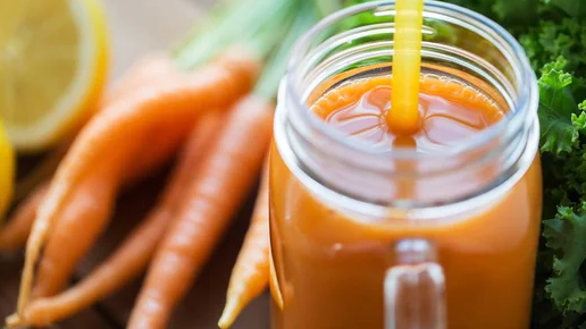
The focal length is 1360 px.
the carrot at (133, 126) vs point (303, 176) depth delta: 13.3 cm
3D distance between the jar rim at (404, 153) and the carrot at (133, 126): 17.8 cm
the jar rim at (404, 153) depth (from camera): 34.7 cm
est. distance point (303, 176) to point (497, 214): 5.3 cm
